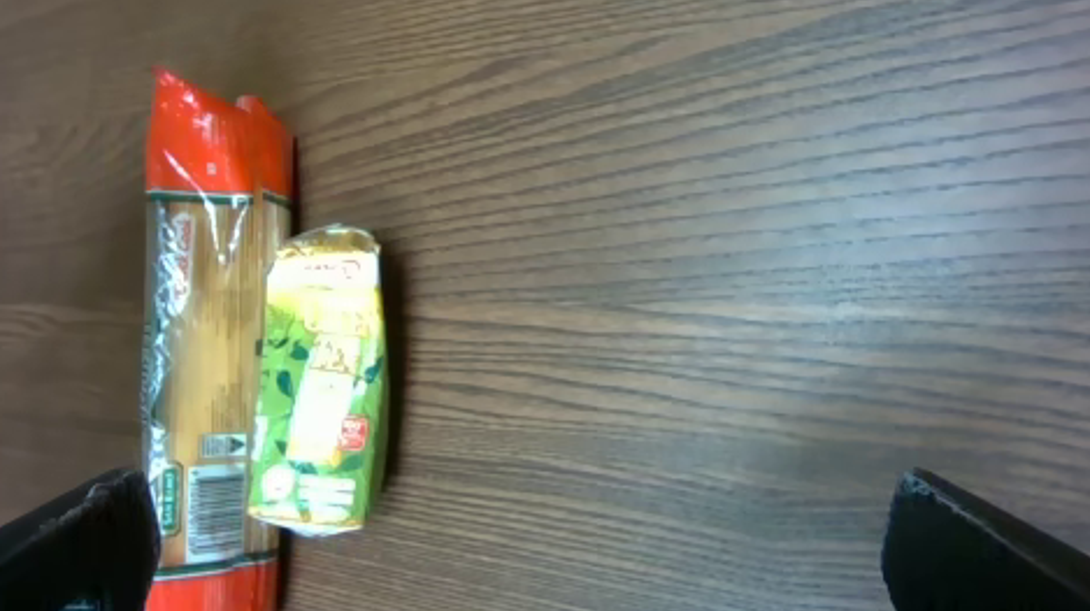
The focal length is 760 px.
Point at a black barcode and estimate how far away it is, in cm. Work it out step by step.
Position in the image: (214, 482)
Edge pixels: (215, 559), (217, 468)
Apparent size = √((217 − 215)² + (559 − 468)²) = 91 px
Physical size ≈ 4.1 cm
Distance from the camera = focal length × physical size ÷ apparent size = 760 × 4.1 ÷ 91 = 34.2 cm
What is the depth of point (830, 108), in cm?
30.3
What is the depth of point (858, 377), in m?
0.288
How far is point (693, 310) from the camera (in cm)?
31.8
